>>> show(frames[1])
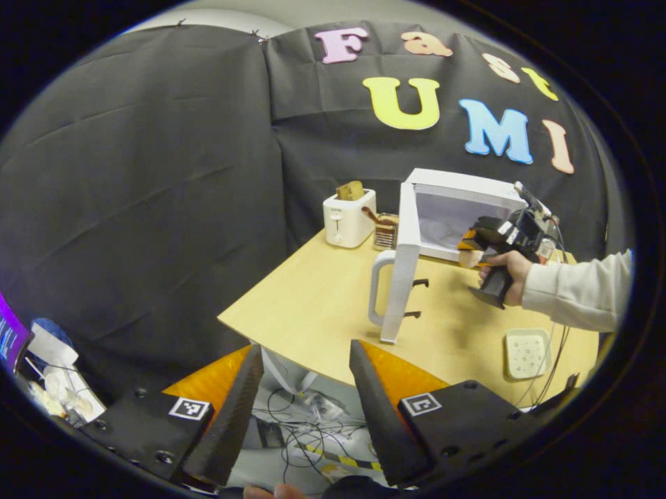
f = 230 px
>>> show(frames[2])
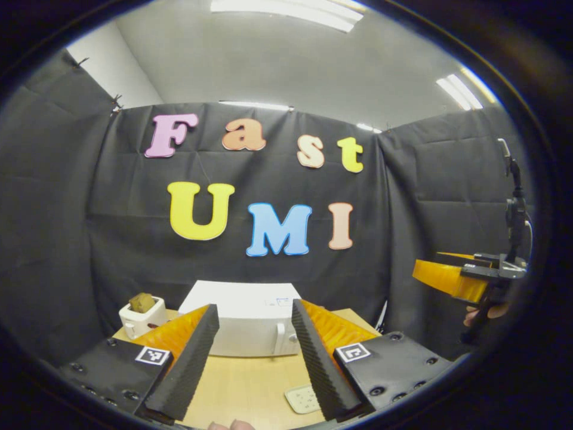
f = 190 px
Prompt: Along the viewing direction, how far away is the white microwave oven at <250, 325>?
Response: 0.504 m

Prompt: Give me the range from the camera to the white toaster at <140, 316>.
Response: 0.442 m

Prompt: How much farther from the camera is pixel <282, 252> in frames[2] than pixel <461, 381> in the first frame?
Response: 0.759 m

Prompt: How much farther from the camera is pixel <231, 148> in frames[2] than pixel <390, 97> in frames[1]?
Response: 0.251 m

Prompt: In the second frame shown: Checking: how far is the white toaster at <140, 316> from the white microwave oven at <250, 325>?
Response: 0.419 m

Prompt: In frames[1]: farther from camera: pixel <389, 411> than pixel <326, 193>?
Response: no

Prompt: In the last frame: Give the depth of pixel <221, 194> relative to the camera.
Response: 0.962 m

